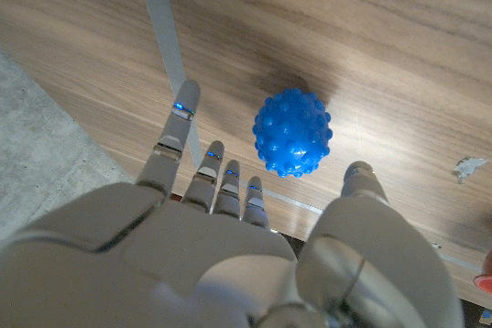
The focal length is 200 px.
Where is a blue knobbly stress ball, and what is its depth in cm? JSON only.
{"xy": [293, 134], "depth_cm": 12.8}
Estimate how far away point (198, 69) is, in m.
0.172
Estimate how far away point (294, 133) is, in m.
0.128
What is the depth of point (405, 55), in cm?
11.8
